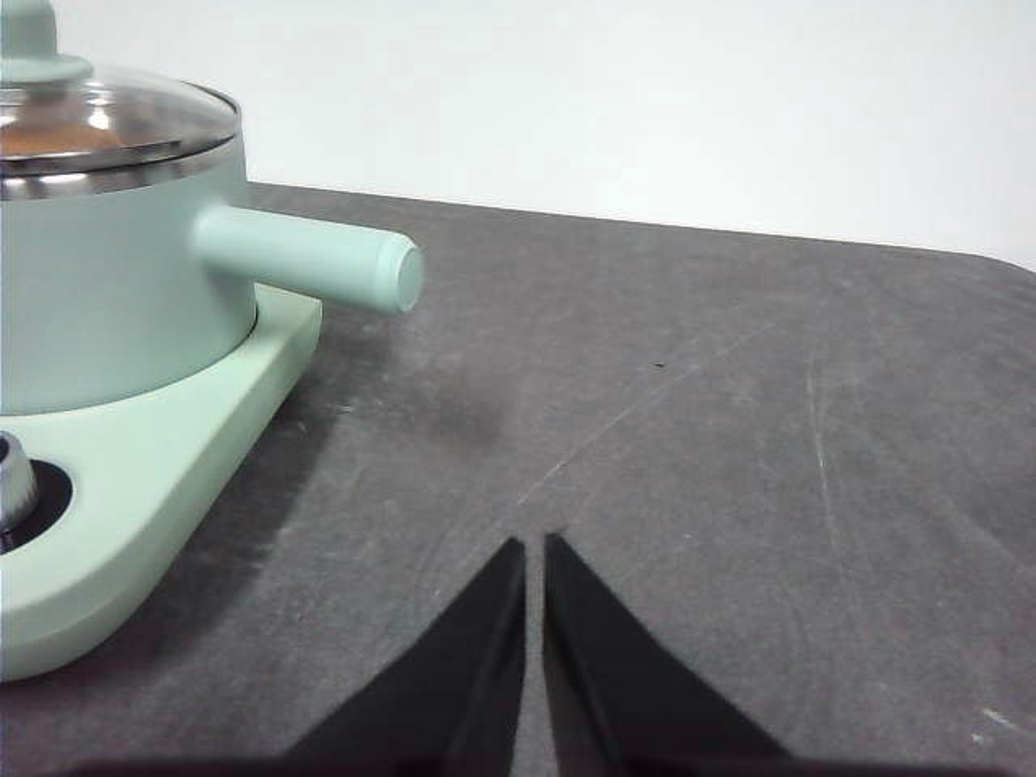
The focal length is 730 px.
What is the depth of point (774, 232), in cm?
71.2
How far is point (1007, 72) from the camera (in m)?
0.63
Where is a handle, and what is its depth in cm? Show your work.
Location: (353, 266)
Opposite edges: (196, 227), (421, 280)
Span in the image = sqrt((421 - 196)^2 + (280 - 227)^2) = 231 px
True span: about 8.6 cm
Distance = focal length * true span / span in the image = 730 * 8.6 / 231 = 27.2 cm
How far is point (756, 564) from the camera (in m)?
0.31
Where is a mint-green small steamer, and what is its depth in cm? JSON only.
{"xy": [159, 311], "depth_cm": 27.6}
